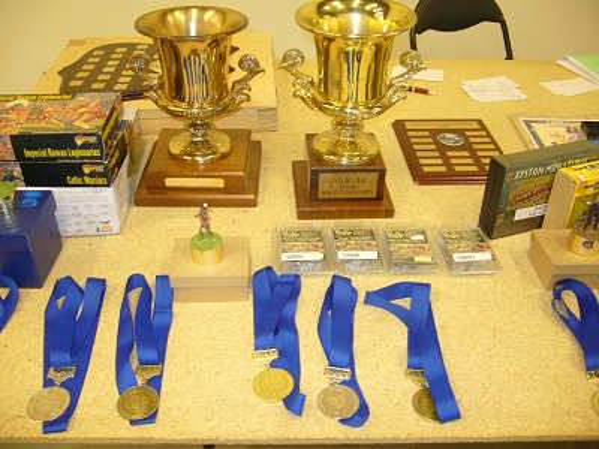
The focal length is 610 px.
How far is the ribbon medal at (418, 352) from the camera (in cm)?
79.3
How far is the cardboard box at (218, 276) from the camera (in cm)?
94.3
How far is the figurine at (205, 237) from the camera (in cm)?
85.7
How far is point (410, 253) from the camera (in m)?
1.00
